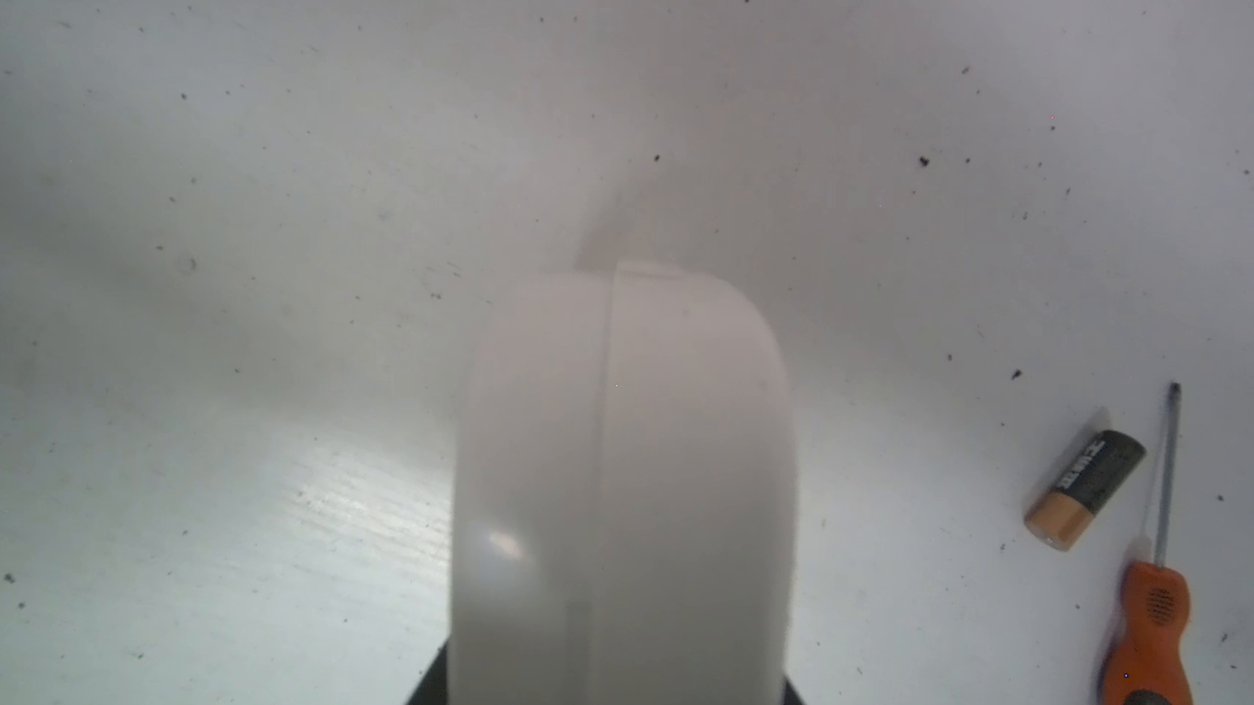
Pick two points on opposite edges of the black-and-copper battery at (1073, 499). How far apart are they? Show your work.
Actual size: about 4.9 cm
Edges: (1042, 539), (1126, 435)
Size in pixels = sqrt((1126 - 1042)^2 + (539 - 435)^2) = 134 px
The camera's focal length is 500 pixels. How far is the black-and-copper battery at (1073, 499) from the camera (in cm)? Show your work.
Depth = focal length * actual size / size in pixels = 500 * 4.9 / 134 = 18.3 cm
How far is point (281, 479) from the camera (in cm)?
12.7
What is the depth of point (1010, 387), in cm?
18.3
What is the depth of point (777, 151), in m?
0.147
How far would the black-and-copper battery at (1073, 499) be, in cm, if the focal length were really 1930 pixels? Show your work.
Depth = focal length * actual size / size in pixels = 1930 * 4.9 / 134 = 70.6 cm
